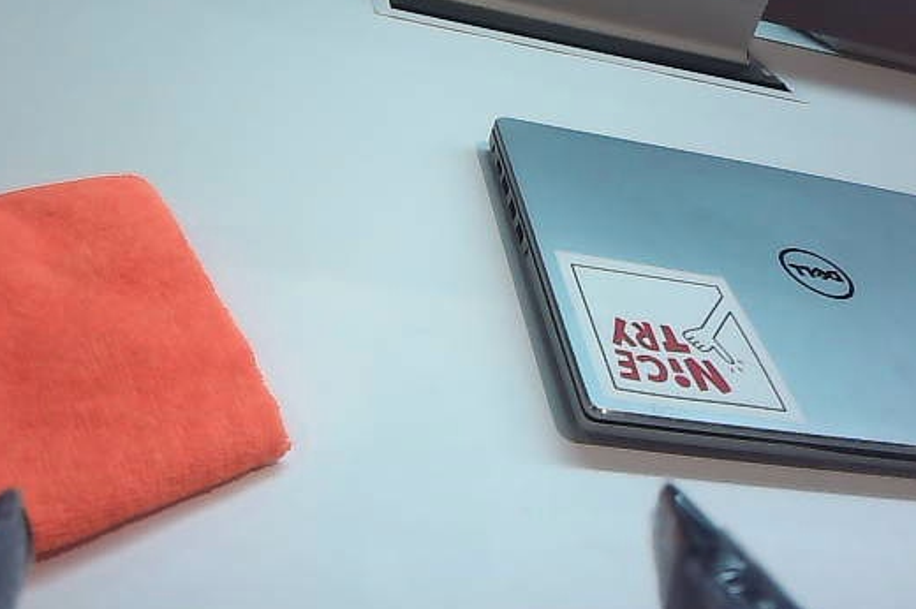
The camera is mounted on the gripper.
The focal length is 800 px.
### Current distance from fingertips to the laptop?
339 millimetres, roughly.

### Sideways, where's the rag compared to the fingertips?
Roughly 121 millimetres left for the rag.

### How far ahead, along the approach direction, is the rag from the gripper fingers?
139 millimetres or so.

